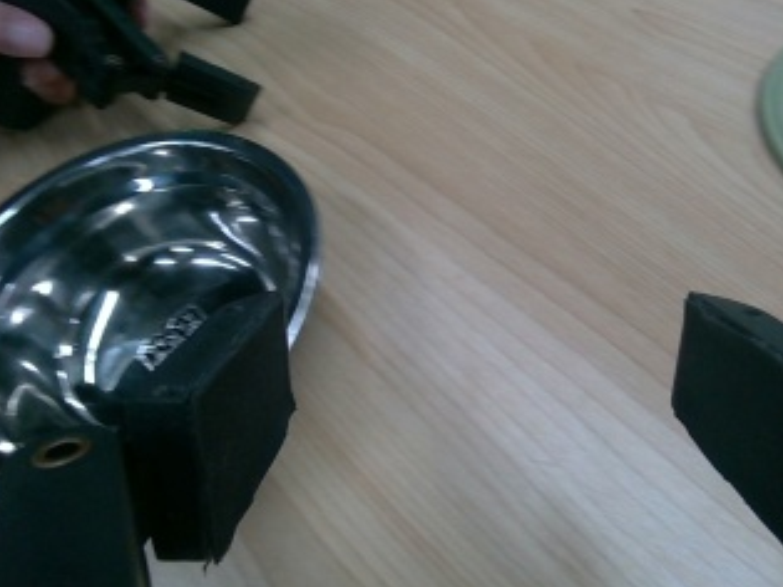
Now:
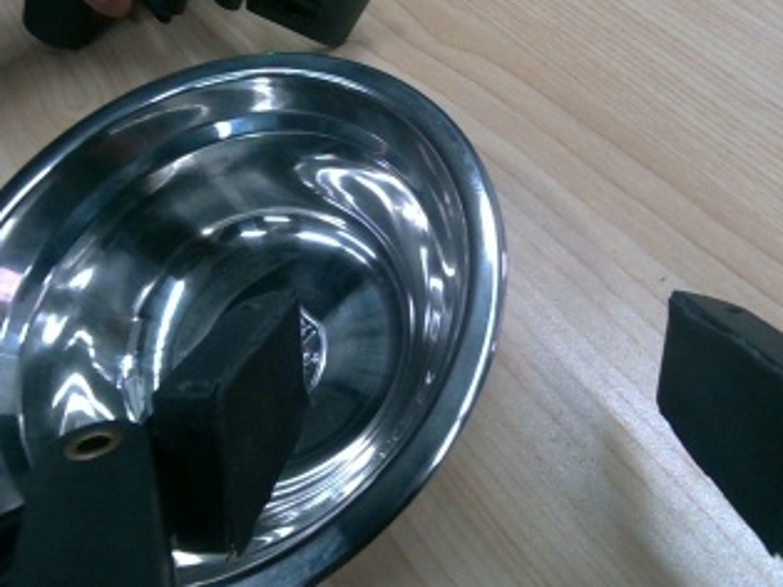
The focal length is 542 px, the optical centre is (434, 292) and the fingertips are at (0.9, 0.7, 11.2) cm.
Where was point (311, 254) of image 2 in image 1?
[210, 274]
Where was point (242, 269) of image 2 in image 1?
[157, 287]
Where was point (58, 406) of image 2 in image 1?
[9, 380]
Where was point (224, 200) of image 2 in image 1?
[143, 235]
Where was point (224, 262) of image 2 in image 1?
[147, 281]
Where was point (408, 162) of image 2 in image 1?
[280, 209]
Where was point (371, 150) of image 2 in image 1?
[255, 199]
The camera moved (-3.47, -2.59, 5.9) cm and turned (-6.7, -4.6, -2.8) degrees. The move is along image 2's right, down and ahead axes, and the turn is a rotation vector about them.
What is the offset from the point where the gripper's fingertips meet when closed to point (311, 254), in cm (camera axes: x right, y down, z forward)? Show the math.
Same point in image 1: (210, 274)
Lens distortion: small
Without the rotation = (210, 274) rotated by (6.7, 4.6, 2.8) degrees = (260, 202)
Disparity in y = 202 - 254 = -52 px
Pixels from centre = 202 - 292 = -90 px
Depth = (focal length · move down - pixels from centre · move ahead) / disparity = (542 · (-2.59) - (-90) · 5.9) / (-52) = (-1403.78 - (-531)) / (-52) = -872.78 / (-52) = 16.8 cm
Right of the camera = (x - centre x) · depth / focal length = (311 - 434) · 16.8 / 542 = -3.8 cm
Down from the camera = (y - centre y) · depth / focal length = (254 - 292) · 16.8 / 542 = -1.2 cm
From the fingertips = (right, down, depth) - fingertips = (-3.8, -1.2, 16.8) - (0.9, 0.7, 11.2) = (-4.7, -1.9, 5.6) cm
Is that point where the fingertips would close? no
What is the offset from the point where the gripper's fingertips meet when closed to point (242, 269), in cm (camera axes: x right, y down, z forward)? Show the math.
Same point in image 1: (157, 287)
Lens distortion: small
Without the rotation = (157, 287) rotated by (6.7, 4.6, 2.8) degrees = (210, 212)
Disparity in y = 212 - 269 = -57 px
Pixels from centre = 212 - 292 = -80 px
Depth = (focal length · move down - pixels from centre · move ahead) / disparity = (542 · (-2.59) - (-80) · 5.9) / (-57) = (-1403.78 - (-472)) / (-57) = -931.78 / (-57) = 16.3 cm
Right of the camera = (x - centre x) · depth / focal length = (242 - 434) · 16.3 / 542 = -5.8 cm
Down from the camera = (y - centre y) · depth / focal length = (269 - 292) · 16.3 / 542 = -0.7 cm
From the fingertips = (right, down, depth) - fingertips = (-5.8, -0.7, 16.3) - (0.9, 0.7, 11.2) = (-6.7, -1.4, 5.1) cm
Is that point where the fingertips would close? no
